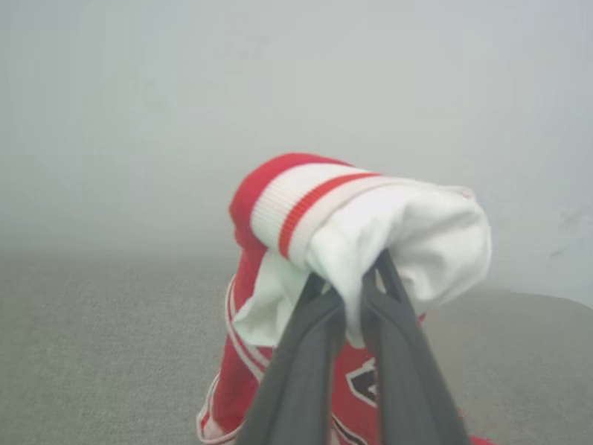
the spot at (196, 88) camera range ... 526 mm.
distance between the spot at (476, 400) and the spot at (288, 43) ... 505 mm.
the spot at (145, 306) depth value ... 419 mm.
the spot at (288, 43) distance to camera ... 507 mm.
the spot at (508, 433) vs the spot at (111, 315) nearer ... The spot at (508, 433).
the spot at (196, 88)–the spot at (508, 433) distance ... 562 mm.
